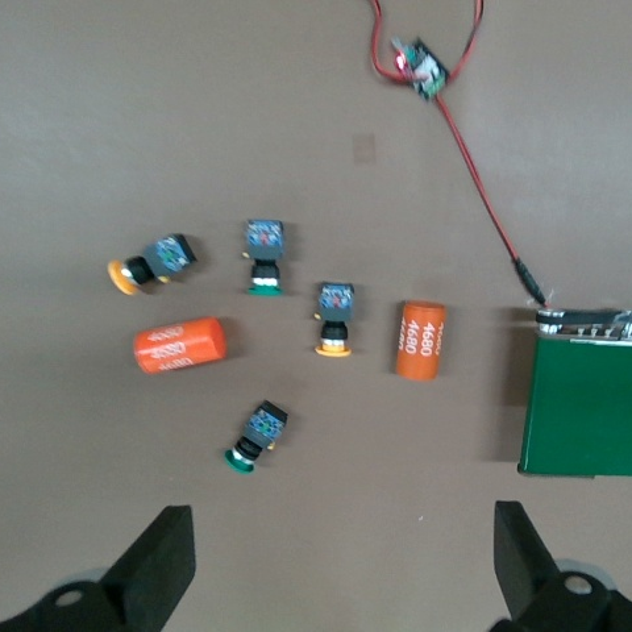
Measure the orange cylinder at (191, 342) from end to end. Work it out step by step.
Physical size ≈ 9.1 cm
Endpoints: (135, 355), (223, 336)
Size in pixels = √((223 - 135)² + (355 - 336)²) = 90 px
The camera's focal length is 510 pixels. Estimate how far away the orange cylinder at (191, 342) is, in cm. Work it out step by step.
Depth = focal length · physical size / size in pixels = 510 · 9.1 / 90 = 51.6 cm
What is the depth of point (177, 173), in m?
0.53
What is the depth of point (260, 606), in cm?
64.3
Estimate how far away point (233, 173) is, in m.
0.53
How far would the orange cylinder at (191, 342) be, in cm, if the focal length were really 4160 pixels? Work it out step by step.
Depth = focal length · physical size / size in pixels = 4160 · 9.1 / 90 = 420.6 cm
